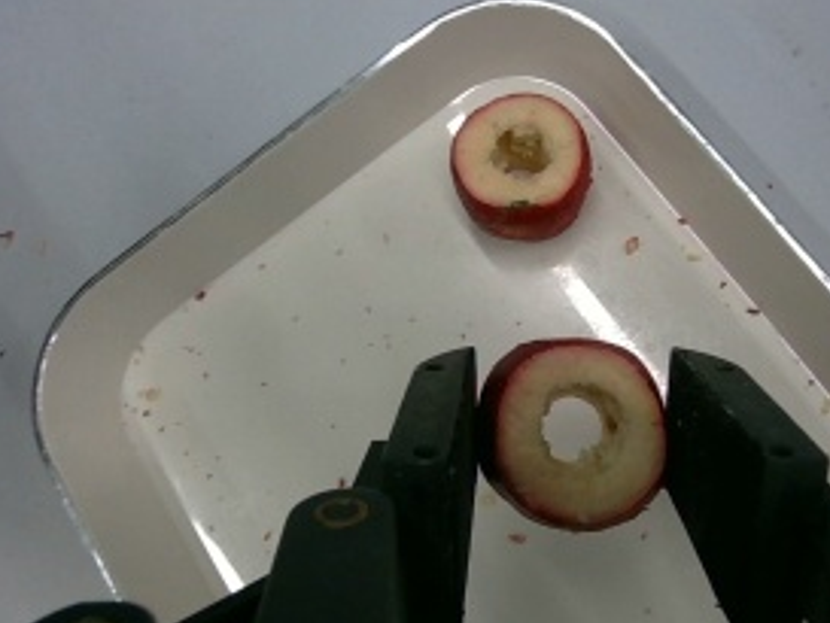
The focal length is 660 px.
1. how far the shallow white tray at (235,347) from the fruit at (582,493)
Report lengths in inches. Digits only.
4
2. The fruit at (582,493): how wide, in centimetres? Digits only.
2
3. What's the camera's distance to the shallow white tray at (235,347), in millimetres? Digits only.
156
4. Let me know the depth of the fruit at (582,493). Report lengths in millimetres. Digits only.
82
